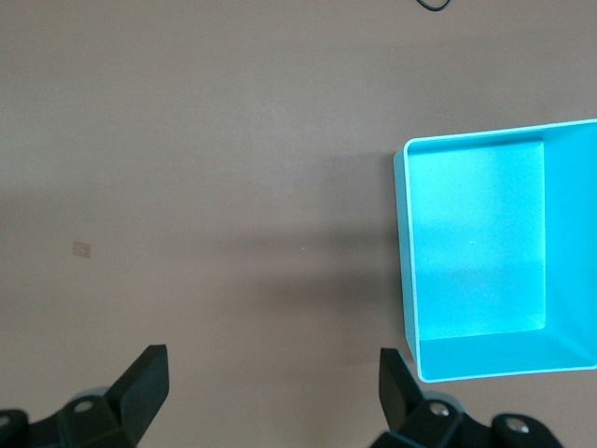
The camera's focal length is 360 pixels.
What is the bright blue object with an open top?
A plastic bin

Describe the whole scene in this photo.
An empty, bright blue open container sits on the right side of a plain greyish-beige surface. Two black gripper fingers reach in from the bottom edge, and a bit of a thin dark curved item shows at the top. Soft shadows fall across the middle of the surface.

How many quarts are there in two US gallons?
There are eight quarts in two US gallons.

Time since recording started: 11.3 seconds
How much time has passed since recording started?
11.3 seconds have passed since recording started.

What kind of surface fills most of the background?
A smooth, plain greyish-beige surface

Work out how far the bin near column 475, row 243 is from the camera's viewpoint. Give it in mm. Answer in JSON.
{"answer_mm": 546}

